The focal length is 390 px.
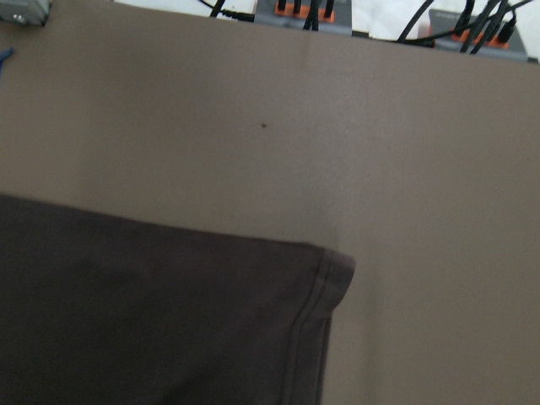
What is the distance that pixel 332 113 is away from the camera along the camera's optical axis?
0.276 meters

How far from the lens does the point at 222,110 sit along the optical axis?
0.270 m

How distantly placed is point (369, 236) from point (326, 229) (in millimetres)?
29

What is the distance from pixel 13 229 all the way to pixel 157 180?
0.303 feet

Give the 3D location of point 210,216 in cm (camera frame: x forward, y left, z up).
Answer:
(25.4, 3.9, -1.0)

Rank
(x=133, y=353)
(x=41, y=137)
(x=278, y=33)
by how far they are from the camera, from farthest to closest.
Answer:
(x=278, y=33) → (x=41, y=137) → (x=133, y=353)

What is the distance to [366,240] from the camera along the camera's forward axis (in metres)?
0.259

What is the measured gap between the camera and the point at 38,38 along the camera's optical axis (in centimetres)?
27.0

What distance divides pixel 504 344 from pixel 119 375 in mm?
242

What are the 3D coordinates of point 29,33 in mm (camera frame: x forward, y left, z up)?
(271, 168, 117)

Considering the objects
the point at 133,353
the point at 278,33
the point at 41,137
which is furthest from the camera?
the point at 278,33

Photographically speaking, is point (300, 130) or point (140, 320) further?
point (300, 130)

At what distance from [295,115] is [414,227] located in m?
0.112

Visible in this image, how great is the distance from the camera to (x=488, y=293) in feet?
0.845

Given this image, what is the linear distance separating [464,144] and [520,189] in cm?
5.0

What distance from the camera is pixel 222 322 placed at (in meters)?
0.240

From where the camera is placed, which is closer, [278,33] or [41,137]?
[41,137]

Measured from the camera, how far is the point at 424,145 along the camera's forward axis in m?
0.276

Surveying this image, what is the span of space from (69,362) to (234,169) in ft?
0.504

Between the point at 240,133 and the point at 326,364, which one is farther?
the point at 240,133

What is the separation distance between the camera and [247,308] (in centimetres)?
24.3

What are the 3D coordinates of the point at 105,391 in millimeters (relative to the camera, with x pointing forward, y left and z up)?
(228, 97, -111)

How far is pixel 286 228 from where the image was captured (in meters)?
0.256
